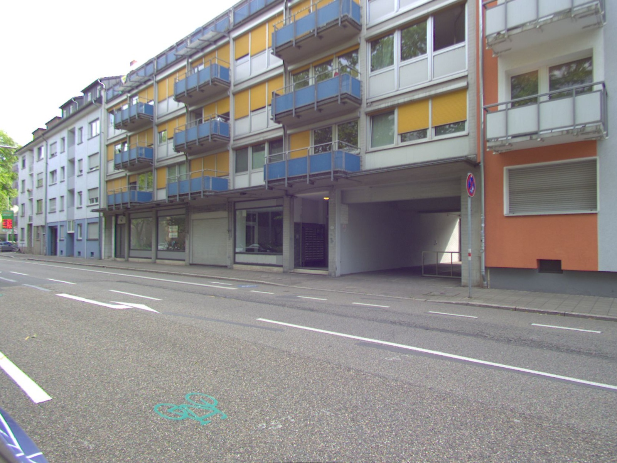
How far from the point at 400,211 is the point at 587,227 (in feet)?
32.5

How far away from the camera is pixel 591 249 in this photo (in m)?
9.59

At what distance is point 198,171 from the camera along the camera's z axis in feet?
71.3

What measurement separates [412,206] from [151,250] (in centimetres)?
1660

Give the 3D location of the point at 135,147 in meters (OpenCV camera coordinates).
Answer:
(-12.19, -5.75, 27.05)

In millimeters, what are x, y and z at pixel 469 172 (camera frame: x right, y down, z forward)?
(4129, -1472, 9867)

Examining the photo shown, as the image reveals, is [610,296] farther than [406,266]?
No

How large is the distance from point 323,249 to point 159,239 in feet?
40.2

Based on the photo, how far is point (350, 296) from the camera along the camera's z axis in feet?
35.9

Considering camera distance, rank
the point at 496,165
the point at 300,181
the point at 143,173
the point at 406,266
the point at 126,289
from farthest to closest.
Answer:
the point at 143,173, the point at 406,266, the point at 300,181, the point at 126,289, the point at 496,165

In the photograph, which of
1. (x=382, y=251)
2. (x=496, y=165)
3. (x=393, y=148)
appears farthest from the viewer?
(x=382, y=251)

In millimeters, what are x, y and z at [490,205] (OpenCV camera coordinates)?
(5278, -718, 11142)

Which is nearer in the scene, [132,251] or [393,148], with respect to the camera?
[393,148]

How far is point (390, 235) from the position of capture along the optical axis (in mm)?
18491

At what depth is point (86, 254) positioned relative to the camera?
3236 centimetres

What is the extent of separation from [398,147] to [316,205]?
6.04 meters

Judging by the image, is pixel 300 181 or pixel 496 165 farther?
pixel 300 181

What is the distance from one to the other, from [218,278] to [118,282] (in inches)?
153

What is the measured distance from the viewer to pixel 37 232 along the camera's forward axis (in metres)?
43.0

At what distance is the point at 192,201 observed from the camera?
770 inches

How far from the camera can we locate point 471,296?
10156mm

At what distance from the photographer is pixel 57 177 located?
38.3 metres

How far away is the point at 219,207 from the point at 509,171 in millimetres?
13810
